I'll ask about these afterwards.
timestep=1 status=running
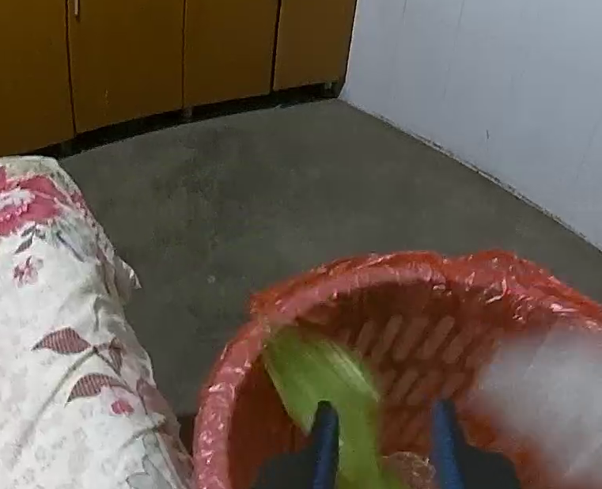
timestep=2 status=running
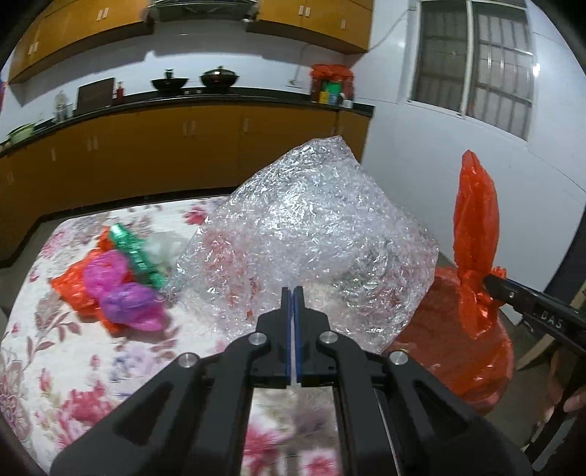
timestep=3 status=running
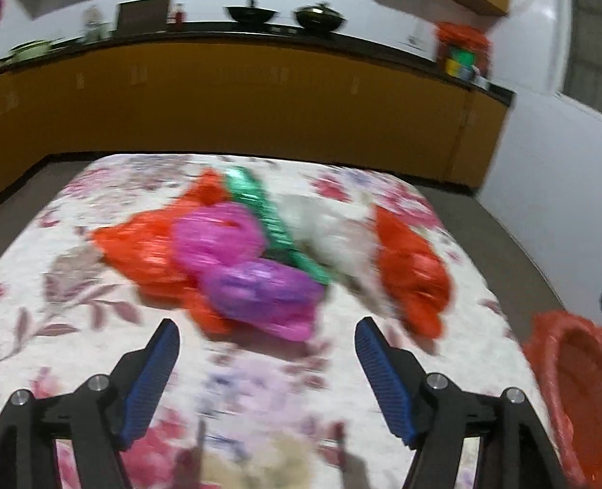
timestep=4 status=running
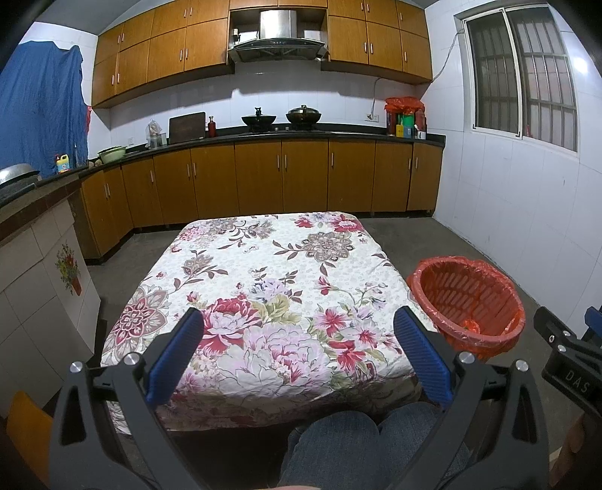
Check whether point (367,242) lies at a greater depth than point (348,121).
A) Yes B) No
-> B
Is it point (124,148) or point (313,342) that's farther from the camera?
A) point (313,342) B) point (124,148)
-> B
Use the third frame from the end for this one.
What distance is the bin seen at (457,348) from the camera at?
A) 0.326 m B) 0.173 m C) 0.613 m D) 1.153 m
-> A
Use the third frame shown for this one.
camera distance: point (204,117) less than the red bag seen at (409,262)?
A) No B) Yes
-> A
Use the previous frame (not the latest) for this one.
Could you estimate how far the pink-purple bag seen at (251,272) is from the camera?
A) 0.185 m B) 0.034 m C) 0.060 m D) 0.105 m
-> A
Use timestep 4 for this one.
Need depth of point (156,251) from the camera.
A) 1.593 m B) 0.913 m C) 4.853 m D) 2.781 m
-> A
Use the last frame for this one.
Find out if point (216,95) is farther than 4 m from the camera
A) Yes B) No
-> B
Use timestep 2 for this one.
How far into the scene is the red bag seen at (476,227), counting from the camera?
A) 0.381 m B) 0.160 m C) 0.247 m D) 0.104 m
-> B
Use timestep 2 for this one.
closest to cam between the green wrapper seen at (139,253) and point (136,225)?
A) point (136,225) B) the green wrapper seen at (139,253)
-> B
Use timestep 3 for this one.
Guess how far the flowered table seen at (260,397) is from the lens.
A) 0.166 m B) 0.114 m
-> A
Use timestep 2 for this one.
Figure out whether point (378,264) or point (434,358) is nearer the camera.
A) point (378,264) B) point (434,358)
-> A
